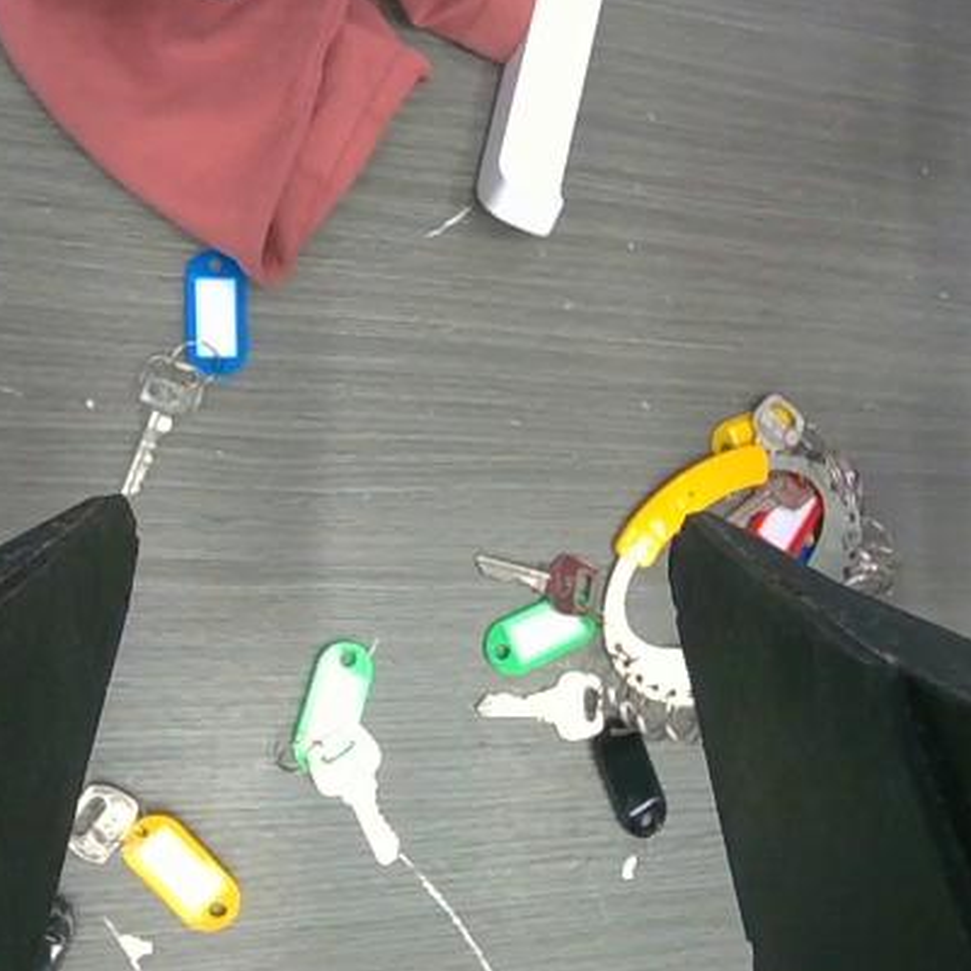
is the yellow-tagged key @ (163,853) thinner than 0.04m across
Yes.

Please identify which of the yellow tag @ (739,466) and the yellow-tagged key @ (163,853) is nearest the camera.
The yellow-tagged key.

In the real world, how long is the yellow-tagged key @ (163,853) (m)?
Approx. 0.048m.

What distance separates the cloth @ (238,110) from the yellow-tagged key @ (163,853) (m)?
Approx. 0.261m.

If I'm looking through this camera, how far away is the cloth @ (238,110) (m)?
Approx. 0.341m.

